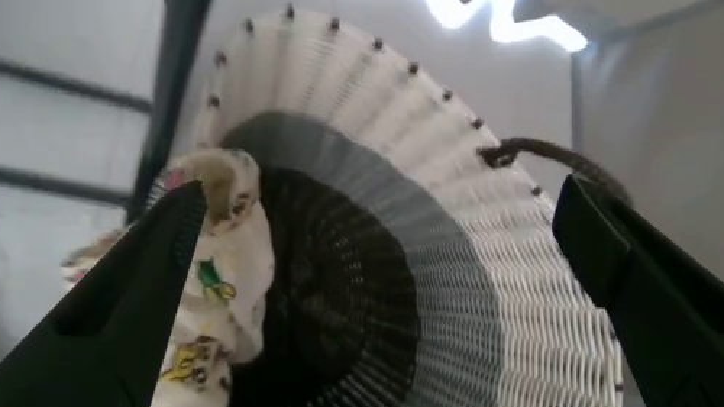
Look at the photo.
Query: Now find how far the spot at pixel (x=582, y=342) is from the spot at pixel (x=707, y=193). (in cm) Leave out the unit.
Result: 61.6
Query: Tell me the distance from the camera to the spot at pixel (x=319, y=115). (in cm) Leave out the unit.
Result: 45.9
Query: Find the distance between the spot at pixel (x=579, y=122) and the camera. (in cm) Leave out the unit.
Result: 109.4
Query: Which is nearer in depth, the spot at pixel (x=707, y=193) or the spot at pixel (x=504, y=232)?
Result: spot at pixel (x=504, y=232)
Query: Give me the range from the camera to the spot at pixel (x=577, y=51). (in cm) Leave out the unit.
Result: 112.7
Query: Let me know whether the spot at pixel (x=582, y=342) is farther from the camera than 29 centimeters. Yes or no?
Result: yes
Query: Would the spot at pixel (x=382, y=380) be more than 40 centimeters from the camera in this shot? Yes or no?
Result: yes
